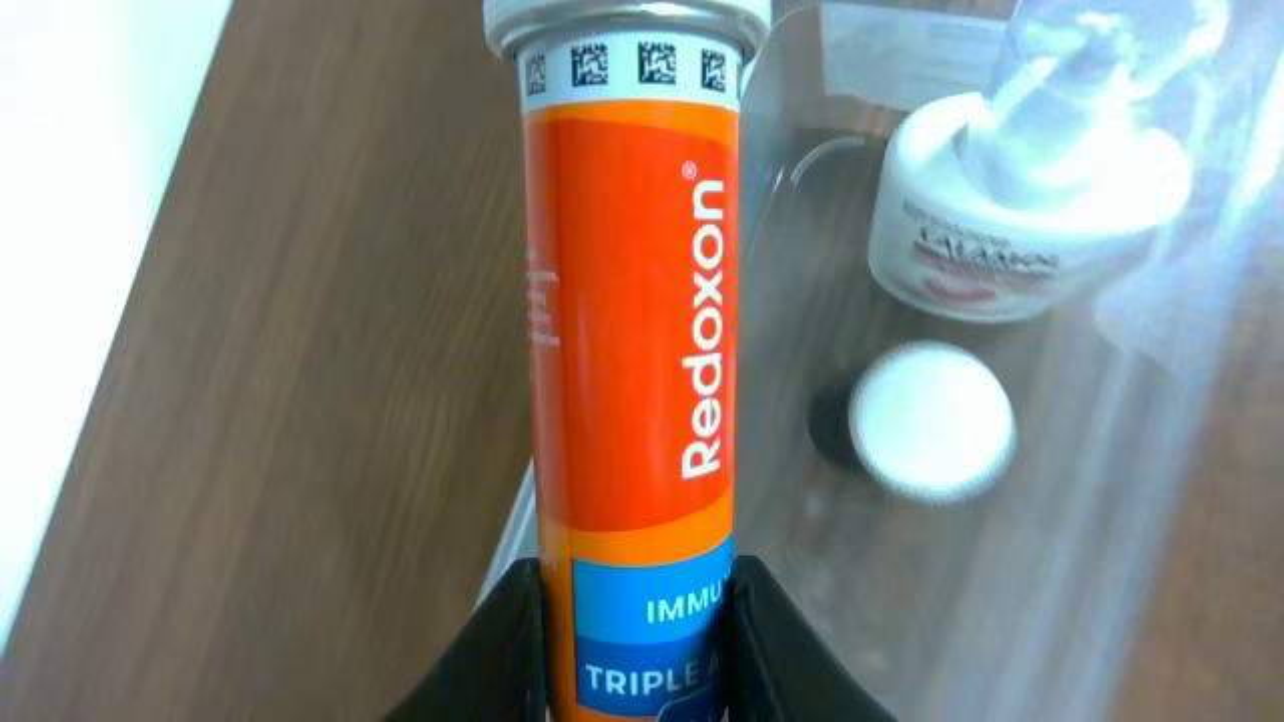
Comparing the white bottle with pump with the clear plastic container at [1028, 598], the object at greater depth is the clear plastic container.
